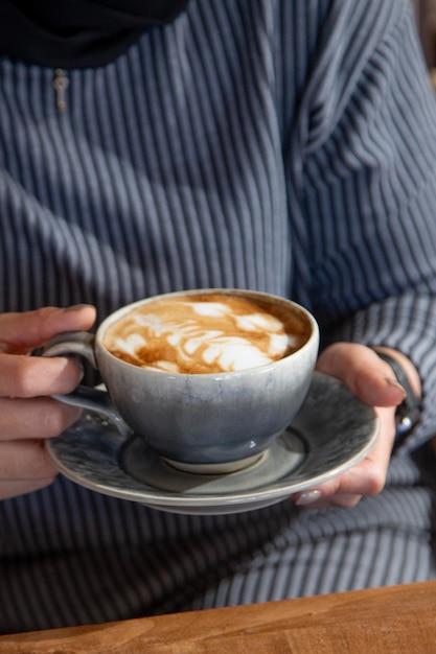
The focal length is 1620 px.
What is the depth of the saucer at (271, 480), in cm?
73.9
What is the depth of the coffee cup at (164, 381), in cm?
72.0
